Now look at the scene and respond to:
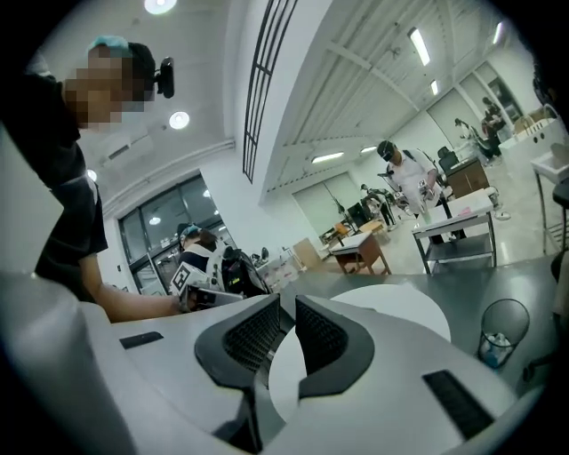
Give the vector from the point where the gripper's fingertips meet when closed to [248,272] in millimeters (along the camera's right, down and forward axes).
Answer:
(-254, 242, 776)

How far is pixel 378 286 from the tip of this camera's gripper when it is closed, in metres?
0.486

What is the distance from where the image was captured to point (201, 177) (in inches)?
157.07

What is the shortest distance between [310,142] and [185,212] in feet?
13.430

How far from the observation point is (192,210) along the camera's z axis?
370.6 cm

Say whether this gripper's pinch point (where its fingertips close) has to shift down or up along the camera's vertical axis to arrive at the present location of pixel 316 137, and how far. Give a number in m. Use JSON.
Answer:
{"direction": "up", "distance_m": 2.140}

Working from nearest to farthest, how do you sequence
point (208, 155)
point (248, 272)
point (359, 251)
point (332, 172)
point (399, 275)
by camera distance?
1. point (248, 272)
2. point (399, 275)
3. point (359, 251)
4. point (208, 155)
5. point (332, 172)

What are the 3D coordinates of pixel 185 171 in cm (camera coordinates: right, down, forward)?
(-324.8, -185.2, 353.3)

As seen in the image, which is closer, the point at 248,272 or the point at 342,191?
the point at 248,272

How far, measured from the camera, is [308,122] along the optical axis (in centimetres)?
207.7

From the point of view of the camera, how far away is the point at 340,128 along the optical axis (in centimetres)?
265.6

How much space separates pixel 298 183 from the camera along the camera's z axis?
4.648 metres

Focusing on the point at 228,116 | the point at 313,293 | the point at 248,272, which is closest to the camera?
the point at 248,272

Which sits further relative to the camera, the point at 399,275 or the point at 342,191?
the point at 342,191

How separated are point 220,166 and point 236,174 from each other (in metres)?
0.663

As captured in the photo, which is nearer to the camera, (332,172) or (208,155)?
(208,155)

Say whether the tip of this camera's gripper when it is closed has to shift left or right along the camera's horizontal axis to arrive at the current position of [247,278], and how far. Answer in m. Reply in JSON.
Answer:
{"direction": "left", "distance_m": 0.261}

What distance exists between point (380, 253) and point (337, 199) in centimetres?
378.1

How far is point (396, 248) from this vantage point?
2156 mm

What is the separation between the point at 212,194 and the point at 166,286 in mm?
3100

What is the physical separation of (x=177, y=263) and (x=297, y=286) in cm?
343.3

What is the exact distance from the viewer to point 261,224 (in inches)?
155.16

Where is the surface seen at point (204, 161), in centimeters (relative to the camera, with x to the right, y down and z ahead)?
(-274.6, -230.1, 384.3)

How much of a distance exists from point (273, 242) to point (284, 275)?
1049 mm

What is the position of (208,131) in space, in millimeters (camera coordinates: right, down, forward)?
(-2401, -3008, 3264)

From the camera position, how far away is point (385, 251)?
2.367m

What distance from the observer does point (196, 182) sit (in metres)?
3.917
